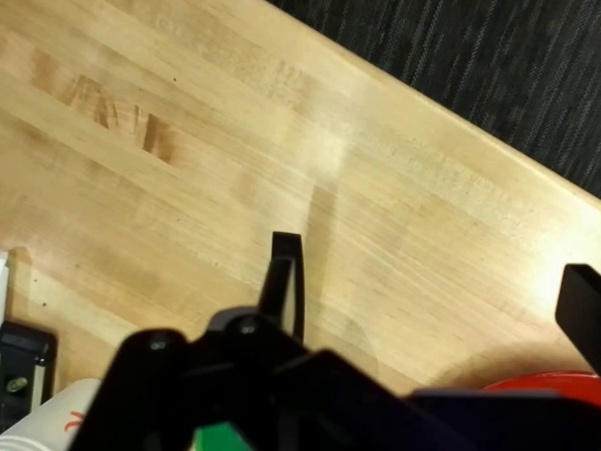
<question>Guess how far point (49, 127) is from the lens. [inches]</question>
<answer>14.7 inches</answer>
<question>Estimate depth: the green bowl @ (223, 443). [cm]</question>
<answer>35.8 centimeters</answer>
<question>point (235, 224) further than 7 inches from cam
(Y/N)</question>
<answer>Y</answer>
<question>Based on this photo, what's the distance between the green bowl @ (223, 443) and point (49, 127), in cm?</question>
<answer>26.5 centimeters</answer>
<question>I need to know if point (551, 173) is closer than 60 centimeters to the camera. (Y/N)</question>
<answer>Y</answer>
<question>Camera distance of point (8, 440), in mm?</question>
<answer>336 millimeters</answer>
